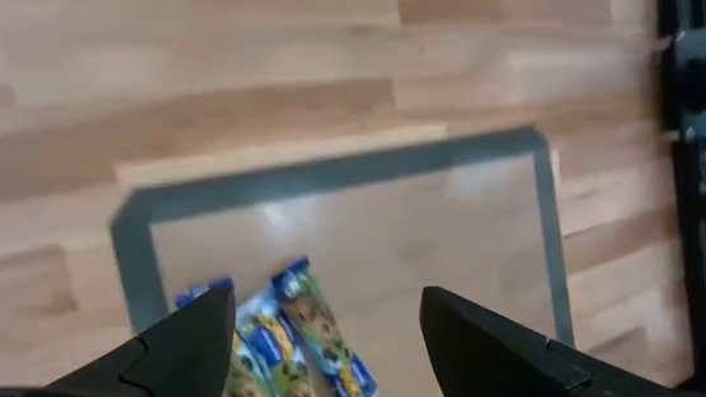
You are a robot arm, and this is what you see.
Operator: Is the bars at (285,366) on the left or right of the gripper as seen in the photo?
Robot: left
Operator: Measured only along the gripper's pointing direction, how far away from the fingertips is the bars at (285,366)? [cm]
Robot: 15.8
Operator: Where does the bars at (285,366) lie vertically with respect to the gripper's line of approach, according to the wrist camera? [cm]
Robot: down 14.0
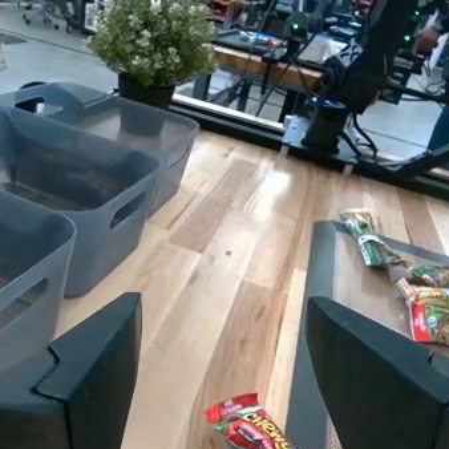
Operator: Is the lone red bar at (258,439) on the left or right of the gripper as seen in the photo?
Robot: right
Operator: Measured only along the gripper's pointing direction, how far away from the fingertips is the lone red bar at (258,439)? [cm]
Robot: 8.4
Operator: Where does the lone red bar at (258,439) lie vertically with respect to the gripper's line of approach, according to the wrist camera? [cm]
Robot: down 12.2
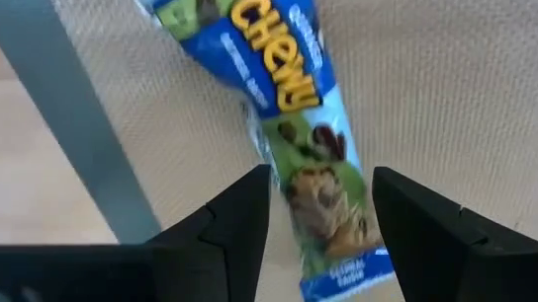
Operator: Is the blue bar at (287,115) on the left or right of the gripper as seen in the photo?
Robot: left
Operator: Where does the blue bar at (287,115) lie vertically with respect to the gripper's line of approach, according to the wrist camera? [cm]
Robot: up 2.7
